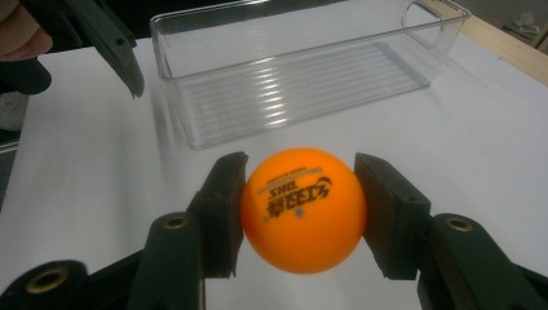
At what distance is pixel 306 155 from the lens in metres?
0.072

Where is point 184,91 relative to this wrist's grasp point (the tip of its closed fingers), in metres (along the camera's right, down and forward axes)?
(-0.070, -0.053, 0.080)

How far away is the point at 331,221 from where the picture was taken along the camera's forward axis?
6.5cm

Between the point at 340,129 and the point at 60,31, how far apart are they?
205mm

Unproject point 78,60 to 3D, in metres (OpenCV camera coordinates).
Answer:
(-0.227, -0.112, 0.324)

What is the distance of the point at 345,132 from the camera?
0.822 feet

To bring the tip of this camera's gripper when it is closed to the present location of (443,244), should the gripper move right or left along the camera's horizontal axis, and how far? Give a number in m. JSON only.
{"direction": "right", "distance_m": 0.027}

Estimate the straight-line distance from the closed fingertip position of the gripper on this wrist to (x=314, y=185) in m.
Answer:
0.047

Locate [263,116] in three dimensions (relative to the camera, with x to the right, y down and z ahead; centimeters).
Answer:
(-0.9, -3.6, 26.3)

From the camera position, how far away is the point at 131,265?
0.064 metres

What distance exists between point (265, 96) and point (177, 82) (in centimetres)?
11.2

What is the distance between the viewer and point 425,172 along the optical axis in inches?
8.80

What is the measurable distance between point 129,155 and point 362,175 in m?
0.213

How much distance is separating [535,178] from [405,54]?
14.2cm

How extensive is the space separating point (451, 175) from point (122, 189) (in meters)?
0.259

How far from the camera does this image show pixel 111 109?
0.893 ft

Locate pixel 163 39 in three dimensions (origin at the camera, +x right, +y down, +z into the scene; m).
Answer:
(-0.098, -0.105, 0.250)

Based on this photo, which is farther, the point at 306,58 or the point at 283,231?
the point at 306,58

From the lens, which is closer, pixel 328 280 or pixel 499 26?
pixel 328 280

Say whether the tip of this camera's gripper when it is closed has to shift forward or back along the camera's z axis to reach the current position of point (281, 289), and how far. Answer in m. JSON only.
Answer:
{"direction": "forward", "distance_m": 0.058}

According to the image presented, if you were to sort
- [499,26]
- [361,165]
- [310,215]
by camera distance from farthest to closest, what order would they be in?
[499,26], [361,165], [310,215]

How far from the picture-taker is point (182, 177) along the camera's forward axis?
0.728 feet

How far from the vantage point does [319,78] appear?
0.297m

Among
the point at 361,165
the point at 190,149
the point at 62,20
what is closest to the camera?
the point at 361,165

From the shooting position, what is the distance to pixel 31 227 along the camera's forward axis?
7.75 inches

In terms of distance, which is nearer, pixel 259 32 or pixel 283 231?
pixel 283 231

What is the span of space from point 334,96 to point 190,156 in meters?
0.150
